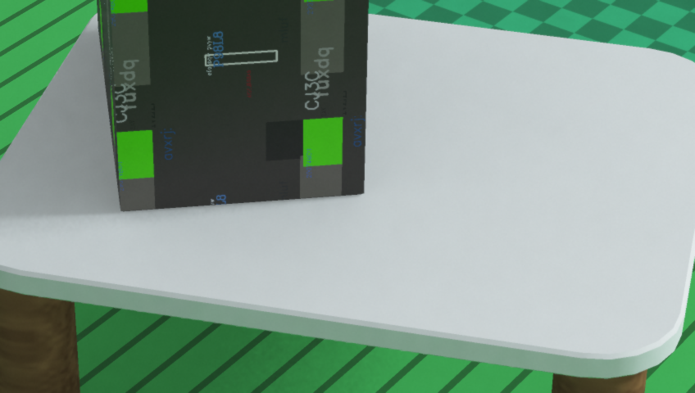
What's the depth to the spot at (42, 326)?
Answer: 62.6 cm
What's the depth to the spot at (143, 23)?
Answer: 60.0 cm
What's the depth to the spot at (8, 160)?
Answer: 65.4 cm
